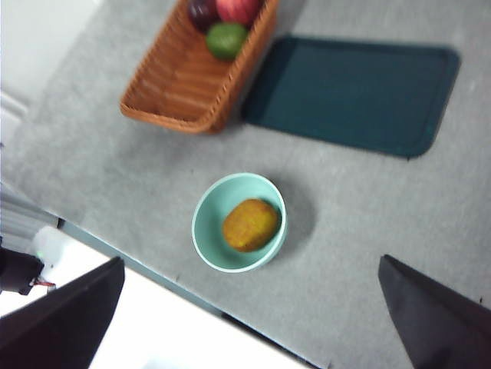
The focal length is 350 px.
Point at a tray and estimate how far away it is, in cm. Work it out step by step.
Location: (353, 92)
Opposite edges: (262, 67), (445, 107)
Size in the image = sqrt((445 - 262)^2 + (107 - 67)^2) = 187 px
Physical size: about 26.7 cm
Depth = focal length * physical size / size in the image = 350 * 26.7 / 187 = 50.0 cm
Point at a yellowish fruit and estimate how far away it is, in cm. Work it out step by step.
Location: (251, 224)
Opposite edges: (229, 246), (271, 204)
Size in the image = sqrt((271 - 229)^2 + (246 - 204)^2) = 59 px
Physical size: about 7.2 cm
Depth = focal length * physical size / size in the image = 350 * 7.2 / 59 = 42.7 cm
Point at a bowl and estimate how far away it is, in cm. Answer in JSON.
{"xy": [211, 223], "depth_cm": 44.6}
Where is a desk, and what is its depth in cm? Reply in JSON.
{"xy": [360, 223], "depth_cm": 40.5}
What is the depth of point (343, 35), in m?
0.52
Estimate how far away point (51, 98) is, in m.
0.74
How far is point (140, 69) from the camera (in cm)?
56.7
